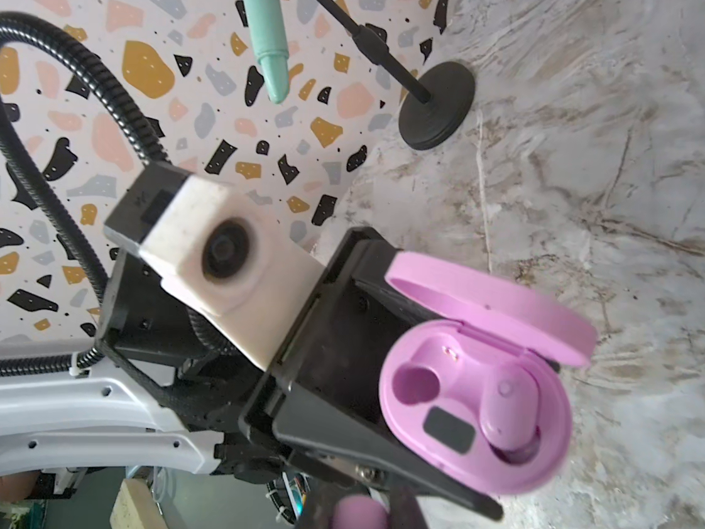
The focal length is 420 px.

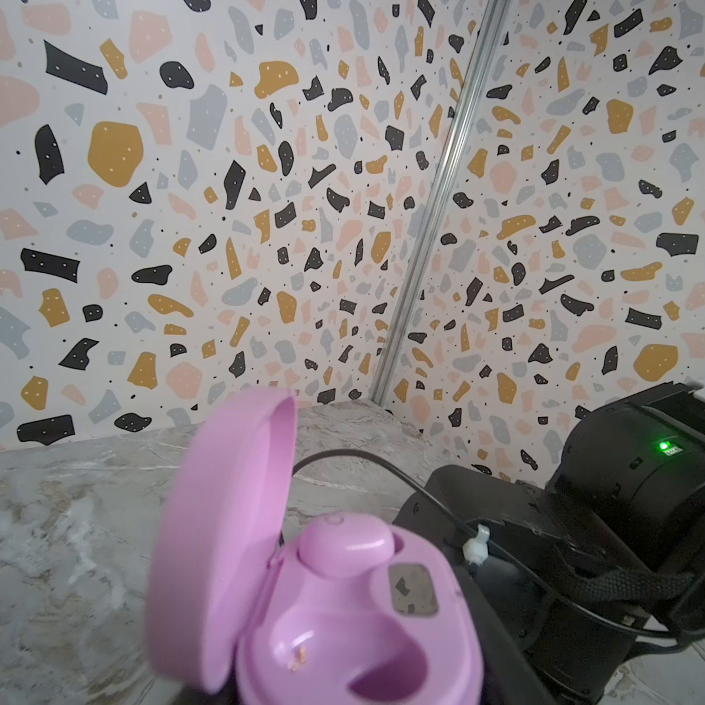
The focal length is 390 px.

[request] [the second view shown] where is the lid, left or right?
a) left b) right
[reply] a)
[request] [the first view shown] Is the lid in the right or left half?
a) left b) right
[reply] b)
